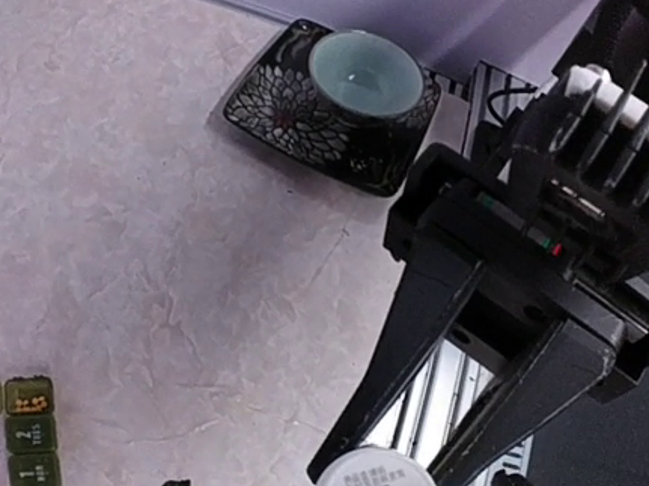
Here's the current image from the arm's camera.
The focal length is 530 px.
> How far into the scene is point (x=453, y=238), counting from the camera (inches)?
It's about 5.7 in away.
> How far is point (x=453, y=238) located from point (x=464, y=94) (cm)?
Somewhere around 55.6 cm.
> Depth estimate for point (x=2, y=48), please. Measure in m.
Roughly 0.518 m.
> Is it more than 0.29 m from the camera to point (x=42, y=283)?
yes
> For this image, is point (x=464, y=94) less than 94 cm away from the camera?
yes
